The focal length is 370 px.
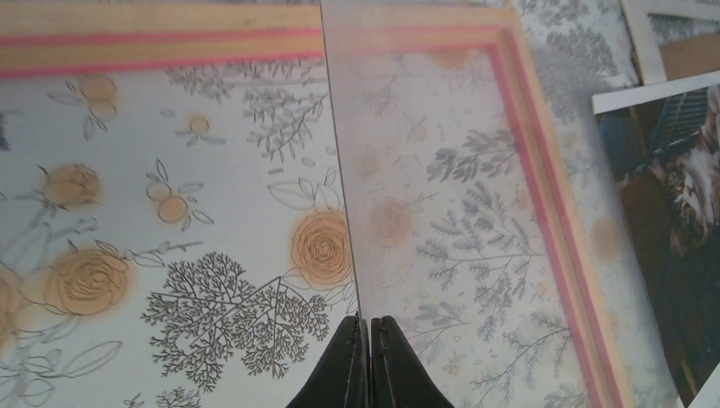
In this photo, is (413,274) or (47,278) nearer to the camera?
(47,278)

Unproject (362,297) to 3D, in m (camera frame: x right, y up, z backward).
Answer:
(0.001, -0.052, -0.205)

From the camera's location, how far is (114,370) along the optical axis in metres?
0.149

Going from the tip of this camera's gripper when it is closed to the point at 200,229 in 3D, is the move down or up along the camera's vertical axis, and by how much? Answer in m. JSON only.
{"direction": "up", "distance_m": 0.022}

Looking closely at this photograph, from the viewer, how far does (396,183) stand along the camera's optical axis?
0.226m

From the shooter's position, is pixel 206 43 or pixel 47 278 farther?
pixel 206 43

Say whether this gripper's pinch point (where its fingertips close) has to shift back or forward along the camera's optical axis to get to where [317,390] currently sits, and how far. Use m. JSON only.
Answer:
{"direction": "back", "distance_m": 0.038}

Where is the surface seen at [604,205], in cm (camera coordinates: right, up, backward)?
(21.5, -0.2, -32.4)

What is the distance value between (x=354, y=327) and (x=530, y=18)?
1.087 ft

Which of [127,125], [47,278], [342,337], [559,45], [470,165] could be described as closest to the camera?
[342,337]

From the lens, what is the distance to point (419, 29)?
9.92 inches

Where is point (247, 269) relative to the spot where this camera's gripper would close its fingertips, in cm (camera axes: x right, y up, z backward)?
(-5.7, 0.2, -8.4)

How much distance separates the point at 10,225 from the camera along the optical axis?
14.1 centimetres

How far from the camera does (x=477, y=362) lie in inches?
9.26

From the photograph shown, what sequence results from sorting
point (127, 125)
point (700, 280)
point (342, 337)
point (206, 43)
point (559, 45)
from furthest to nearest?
point (700, 280) → point (559, 45) → point (206, 43) → point (127, 125) → point (342, 337)

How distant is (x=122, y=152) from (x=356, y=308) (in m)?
0.136

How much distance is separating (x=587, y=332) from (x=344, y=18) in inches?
11.57

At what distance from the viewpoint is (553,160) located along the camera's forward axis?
27.7 cm

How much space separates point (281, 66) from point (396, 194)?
0.323 feet

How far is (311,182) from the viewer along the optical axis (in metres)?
0.200

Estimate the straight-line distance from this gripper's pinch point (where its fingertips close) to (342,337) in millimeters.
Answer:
20

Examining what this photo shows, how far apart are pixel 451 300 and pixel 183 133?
0.180 meters

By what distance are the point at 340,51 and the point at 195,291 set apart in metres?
0.155

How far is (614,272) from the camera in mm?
318

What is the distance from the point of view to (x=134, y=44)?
16.9 centimetres

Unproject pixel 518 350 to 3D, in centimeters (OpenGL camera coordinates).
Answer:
(10.9, -10.2, -25.3)

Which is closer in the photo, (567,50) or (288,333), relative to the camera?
(288,333)
